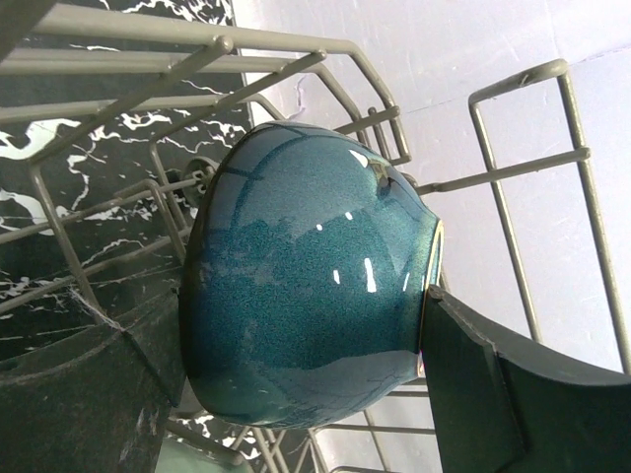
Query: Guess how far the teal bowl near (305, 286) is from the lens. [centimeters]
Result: 11.6 centimeters or so.
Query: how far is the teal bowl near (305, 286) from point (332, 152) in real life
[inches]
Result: They're about 1.6 inches apart.
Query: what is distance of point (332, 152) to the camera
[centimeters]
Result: Roughly 12.8 centimeters from the viewpoint.
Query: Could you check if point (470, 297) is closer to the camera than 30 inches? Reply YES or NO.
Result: YES.
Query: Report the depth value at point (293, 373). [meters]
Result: It's 0.120 meters away.
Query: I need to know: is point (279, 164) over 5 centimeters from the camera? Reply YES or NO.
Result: YES.
